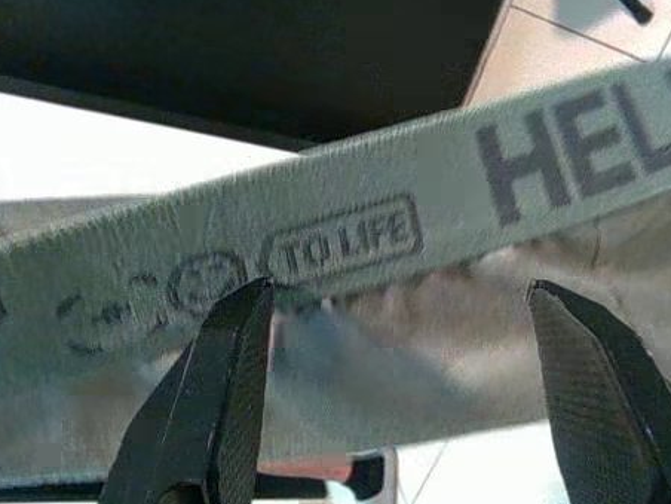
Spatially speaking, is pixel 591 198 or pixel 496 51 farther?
pixel 496 51

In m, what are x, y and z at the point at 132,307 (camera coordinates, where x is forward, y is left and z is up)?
(0.109, 0.036, -0.010)

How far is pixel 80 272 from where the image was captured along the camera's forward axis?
10.6 cm

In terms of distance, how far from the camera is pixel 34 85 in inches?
35.49

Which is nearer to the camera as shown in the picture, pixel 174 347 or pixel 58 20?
pixel 174 347

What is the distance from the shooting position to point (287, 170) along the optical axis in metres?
0.112

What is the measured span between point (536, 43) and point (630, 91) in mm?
889

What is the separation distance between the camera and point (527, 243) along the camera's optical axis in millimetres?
127

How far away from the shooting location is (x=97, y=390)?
11.5 cm

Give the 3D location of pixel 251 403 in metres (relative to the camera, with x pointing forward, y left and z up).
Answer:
(0.090, 0.012, -0.022)

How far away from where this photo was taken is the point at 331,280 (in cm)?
12.0

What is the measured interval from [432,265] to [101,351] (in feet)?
0.216

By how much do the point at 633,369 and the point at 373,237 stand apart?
55 mm

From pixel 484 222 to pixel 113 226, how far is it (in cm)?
7.2

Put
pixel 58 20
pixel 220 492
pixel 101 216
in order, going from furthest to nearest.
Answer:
1. pixel 58 20
2. pixel 101 216
3. pixel 220 492

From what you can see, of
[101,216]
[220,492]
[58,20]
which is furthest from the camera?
[58,20]

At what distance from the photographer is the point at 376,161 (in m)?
0.120

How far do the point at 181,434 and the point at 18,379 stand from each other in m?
0.054

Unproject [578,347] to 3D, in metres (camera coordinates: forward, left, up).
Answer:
(0.093, -0.038, -0.015)

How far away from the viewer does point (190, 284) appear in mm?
109

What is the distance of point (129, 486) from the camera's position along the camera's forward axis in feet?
0.230

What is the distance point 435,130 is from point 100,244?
68 millimetres

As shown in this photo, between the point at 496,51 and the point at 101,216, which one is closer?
the point at 101,216
